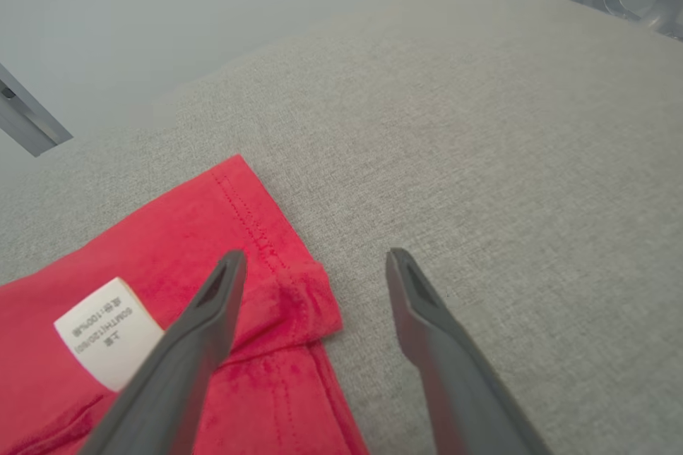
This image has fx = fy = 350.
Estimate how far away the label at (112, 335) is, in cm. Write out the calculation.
True span ≈ 2.5 cm
Endpoints: (79, 362), (146, 309)
Apparent span = √((146 - 79)² + (362 - 309)²) = 85 px
Depth = focal length × true span / apparent span = 350 × 2.5 / 85 = 10.3 cm
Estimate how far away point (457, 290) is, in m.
0.12
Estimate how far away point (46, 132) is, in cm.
56.0
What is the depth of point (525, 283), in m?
0.12
